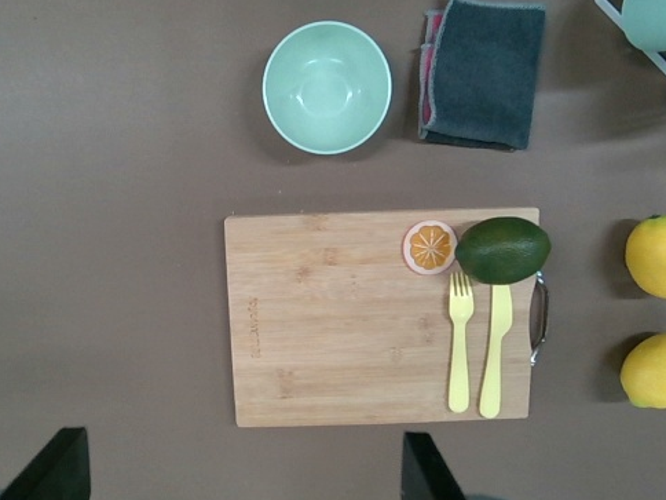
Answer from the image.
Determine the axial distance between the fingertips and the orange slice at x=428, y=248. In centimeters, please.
Around 39.3 cm.

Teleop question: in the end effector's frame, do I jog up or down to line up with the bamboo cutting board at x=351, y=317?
Down.

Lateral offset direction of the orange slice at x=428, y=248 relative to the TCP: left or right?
Right.

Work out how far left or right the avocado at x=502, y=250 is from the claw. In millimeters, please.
Right by 218 mm.

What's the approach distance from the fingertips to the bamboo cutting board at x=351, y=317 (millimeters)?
Around 405 mm.

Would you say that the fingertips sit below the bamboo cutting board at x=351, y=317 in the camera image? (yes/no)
Yes.

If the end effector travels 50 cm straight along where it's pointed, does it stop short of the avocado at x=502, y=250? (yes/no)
No.

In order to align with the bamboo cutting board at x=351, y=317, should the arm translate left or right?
Right.

